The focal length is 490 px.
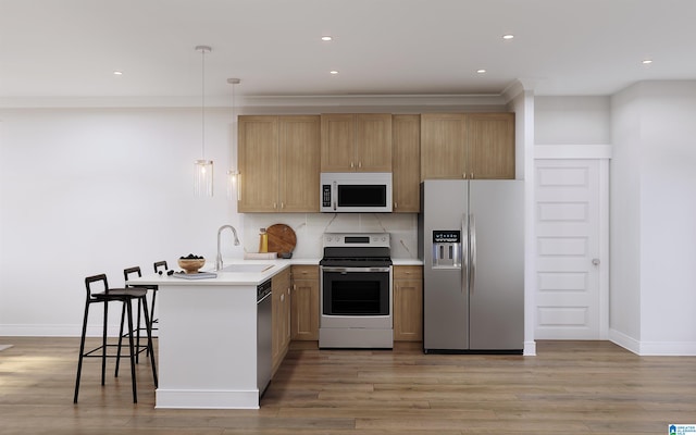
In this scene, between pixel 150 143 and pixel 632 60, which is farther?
pixel 150 143

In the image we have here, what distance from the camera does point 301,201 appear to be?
5.51 metres

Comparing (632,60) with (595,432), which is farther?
(632,60)

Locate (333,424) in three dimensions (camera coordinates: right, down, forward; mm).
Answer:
(-97, 1365, 3227)

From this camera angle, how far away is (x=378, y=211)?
17.7ft

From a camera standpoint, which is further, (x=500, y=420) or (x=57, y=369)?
(x=57, y=369)

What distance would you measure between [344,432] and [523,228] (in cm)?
286

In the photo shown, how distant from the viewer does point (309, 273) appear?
5.27 meters

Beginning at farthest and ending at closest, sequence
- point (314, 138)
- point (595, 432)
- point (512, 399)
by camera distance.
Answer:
1. point (314, 138)
2. point (512, 399)
3. point (595, 432)

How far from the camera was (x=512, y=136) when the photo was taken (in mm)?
5332

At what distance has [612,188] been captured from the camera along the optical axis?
542 cm

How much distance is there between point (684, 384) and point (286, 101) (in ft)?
15.5

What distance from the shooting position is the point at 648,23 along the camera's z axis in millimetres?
3459

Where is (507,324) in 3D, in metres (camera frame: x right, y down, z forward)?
(1.61, 1.08, 4.93)

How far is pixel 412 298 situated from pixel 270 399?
6.79ft

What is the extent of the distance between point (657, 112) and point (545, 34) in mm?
2029

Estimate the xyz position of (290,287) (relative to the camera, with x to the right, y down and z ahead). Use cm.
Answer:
(-61, 75, 523)

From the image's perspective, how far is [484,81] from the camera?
5.02 m

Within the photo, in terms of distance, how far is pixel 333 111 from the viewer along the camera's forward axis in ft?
18.9

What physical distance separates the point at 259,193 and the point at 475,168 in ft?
7.92

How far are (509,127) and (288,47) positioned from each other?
265cm

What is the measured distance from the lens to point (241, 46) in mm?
3967

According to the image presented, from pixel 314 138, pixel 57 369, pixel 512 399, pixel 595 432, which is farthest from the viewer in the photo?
pixel 314 138
